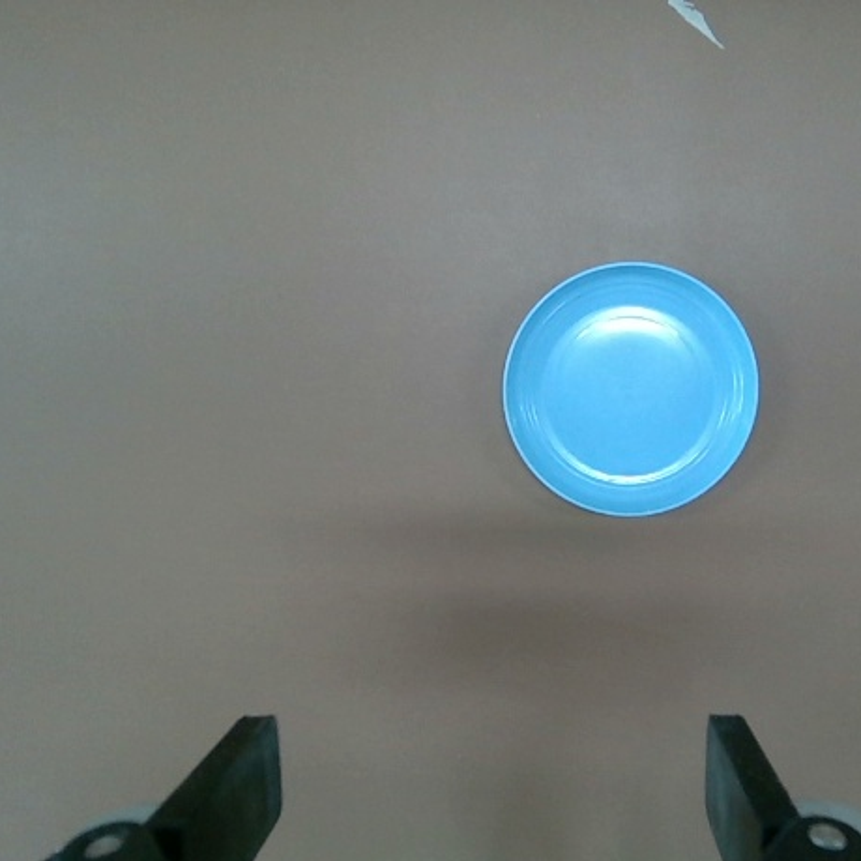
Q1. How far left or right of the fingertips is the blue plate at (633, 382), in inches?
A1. I'd say 3.3 in to the right.

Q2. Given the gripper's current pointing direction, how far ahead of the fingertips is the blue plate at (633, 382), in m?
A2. 0.426 m or so.

